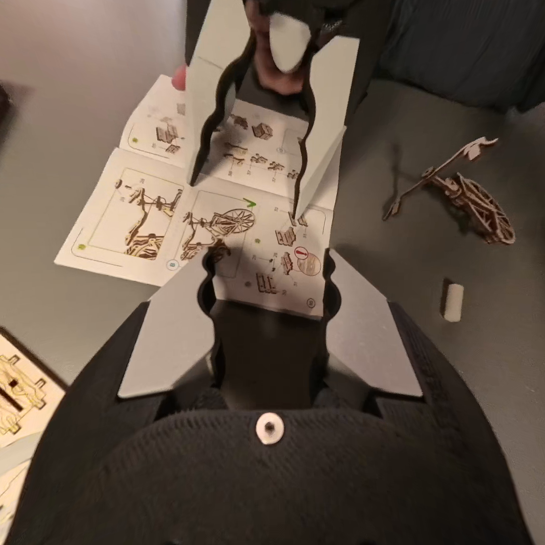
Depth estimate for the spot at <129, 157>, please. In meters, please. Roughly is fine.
0.16 m
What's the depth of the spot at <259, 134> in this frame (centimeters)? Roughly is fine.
19 cm
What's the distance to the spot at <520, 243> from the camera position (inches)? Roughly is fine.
8 in
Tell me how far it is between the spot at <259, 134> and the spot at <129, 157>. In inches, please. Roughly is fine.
4 in
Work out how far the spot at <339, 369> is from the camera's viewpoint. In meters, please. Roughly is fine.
0.07 m
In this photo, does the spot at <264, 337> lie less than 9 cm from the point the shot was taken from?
no
